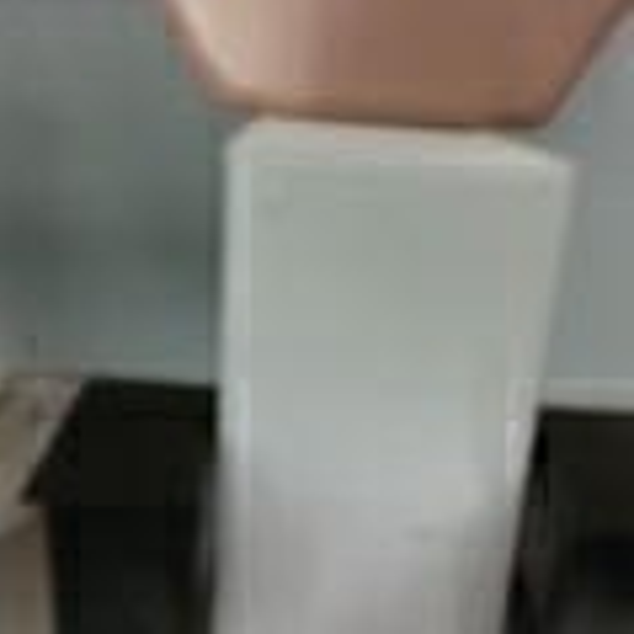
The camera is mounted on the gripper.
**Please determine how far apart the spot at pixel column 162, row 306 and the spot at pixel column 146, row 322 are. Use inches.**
about 0.2 in

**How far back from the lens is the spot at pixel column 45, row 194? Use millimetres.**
about 152 mm

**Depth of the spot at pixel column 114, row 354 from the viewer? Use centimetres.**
about 16.3 cm

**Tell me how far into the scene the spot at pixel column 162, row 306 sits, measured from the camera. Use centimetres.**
about 15.9 cm

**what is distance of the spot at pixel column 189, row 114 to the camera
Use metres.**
about 0.147 m

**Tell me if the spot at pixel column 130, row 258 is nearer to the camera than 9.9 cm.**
no

